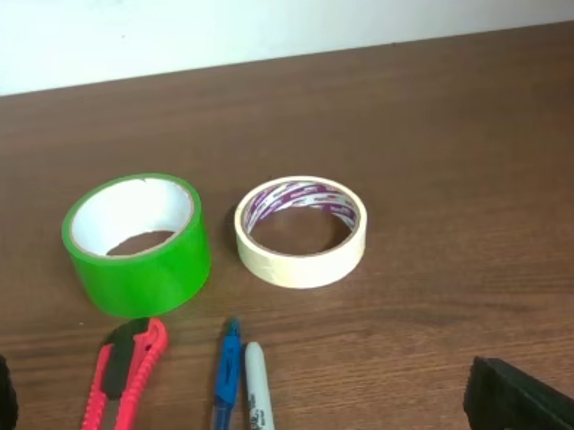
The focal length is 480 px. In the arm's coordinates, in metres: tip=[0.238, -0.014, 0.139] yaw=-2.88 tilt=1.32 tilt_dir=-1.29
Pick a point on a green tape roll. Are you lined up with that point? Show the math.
Green tape roll: pixel (138, 285)
Going straight down, the gripper lands: below the picture
Gap right in the picture ~ -0.076 m
Gap up in the picture ~ 0.139 m
Picture right, in the arm's axes = (cos(yaw), sin(yaw)) = (cos(-2.88), sin(-2.88)) = (-0.966, -0.259)
Picture up, in the arm's axes = (-sin(yaw), cos(yaw)) = (0.259, -0.966)
Move = gap right * picture right + gap up * picture up = -0.076 * (-0.966, -0.259) + 0.139 * (0.259, -0.966) = (0.109, -0.115) m
Target = tip + move = (0.238, -0.014) + (0.109, -0.115) = (0.347, -0.129) m
Length of the move = sqrt(0.109**2 + (-0.115)**2) = 0.158 m
Lined up (within 0.02 m)? 0.158 >= 0.02, so no
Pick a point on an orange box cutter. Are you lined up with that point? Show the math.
Orange box cutter: pixel (135, 344)
Going straight down, the gripper lands: below the picture
Gap right in the picture ~ -0.078 m
Gap up in the picture ~ 0.112 m
Picture right, in the arm's axes = (cos(yaw), sin(yaw)) = (cos(-2.88), sin(-2.88)) = (-0.966, -0.259)
Picture up, in the arm's axes = (-sin(yaw), cos(yaw)) = (0.259, -0.966)
Move = gap right * picture right + gap up * picture up = -0.078 * (-0.966, -0.259) + 0.112 * (0.259, -0.966) = (0.104, -0.088) m
Target = tip + move = (0.238, -0.014) + (0.104, -0.088) = (0.342, -0.102) m
Length of the move = sqrt(0.104**2 + (-0.088)**2) = 0.136 m
Lined up (within 0.02 m)? 0.136 >= 0.02, so no
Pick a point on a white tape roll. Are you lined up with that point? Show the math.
White tape roll: pixel (298, 191)
Going straight down, the gripper lands: below the picture
Gap right in the picture ~ 0.028 m
Gap up in the picture ~ 0.239 m
Picture right, in the arm's axes = (cos(yaw), sin(yaw)) = (cos(-2.88), sin(-2.88)) = (-0.966, -0.259)
Picture up, in the arm's axes = (-sin(yaw), cos(yaw)) = (0.259, -0.966)
Move = gap right * picture right + gap up * picture up = 0.028 * (-0.966, -0.259) + 0.239 * (0.259, -0.966) = (0.035, -0.238) m
Target = tip + move = (0.238, -0.014) + (0.035, -0.238) = (0.273, -0.252) m
Length of the move = sqrt(0.035**2 + (-0.238)**2) = 0.241 m
Lined up (within 0.02 m)? 0.241 >= 0.02, so no
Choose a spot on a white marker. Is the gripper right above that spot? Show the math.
White marker: pixel (256, 373)
Going straight down, the gripper lands: below the picture
Gap right in the picture ~ -0.008 m
Gap up in the picture ~ 0.091 m
Picture right, in the arm's axes = (cos(yaw), sin(yaw)) = (cos(-2.88), sin(-2.88)) = (-0.966, -0.259)
Picture up, in the arm's axes = (-sin(yaw), cos(yaw)) = (0.259, -0.966)
Move = gap right * picture right + gap up * picture up = -0.008 * (-0.966, -0.259) + 0.091 * (0.259, -0.966) = (0.031, -0.086) m
Target = tip + move = (0.238, -0.014) + (0.031, -0.086) = (0.269, -0.100) m
Length of the move = sqrt(0.031**2 + (-0.086)**2) = 0.091 m
Lined up (within 0.02 m)? 0.091 >= 0.02, so no
